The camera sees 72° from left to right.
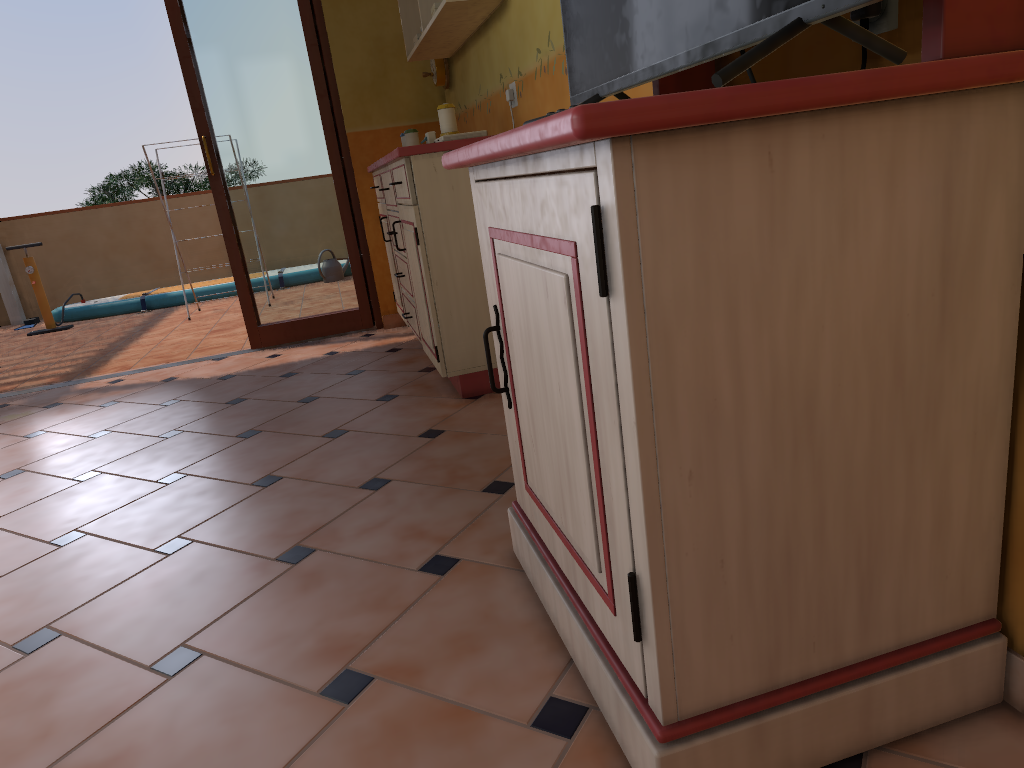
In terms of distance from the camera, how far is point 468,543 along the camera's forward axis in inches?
60.46

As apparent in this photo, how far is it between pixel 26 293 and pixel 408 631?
7187 millimetres

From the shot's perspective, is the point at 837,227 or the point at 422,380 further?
the point at 422,380

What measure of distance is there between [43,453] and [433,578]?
1975 mm

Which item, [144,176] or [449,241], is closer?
[449,241]

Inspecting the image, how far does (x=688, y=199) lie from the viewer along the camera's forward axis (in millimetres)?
664

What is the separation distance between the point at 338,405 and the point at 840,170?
2232 millimetres

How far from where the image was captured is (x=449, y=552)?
4.953 ft

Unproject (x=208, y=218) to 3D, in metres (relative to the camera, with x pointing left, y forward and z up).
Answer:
(3.013, 6.978, 1.643)

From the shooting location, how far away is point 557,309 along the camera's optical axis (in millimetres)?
867

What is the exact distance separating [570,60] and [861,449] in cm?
85.4

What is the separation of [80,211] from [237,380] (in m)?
4.695

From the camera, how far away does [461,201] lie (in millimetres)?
2365

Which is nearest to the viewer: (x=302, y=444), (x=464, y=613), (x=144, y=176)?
(x=464, y=613)

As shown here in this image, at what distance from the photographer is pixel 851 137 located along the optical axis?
2.269 ft

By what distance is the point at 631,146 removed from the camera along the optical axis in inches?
25.13

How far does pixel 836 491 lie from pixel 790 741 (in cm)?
31.6

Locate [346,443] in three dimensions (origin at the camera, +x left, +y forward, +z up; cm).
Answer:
(53.2, 225.8, -19.1)

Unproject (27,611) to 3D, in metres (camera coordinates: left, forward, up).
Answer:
(1.043, 1.513, -0.490)

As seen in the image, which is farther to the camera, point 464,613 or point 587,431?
point 464,613

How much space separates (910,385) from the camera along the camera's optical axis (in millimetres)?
787

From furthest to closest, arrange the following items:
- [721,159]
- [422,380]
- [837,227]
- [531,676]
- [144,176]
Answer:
[144,176]
[422,380]
[531,676]
[837,227]
[721,159]

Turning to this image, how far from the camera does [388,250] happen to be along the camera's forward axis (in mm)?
3643
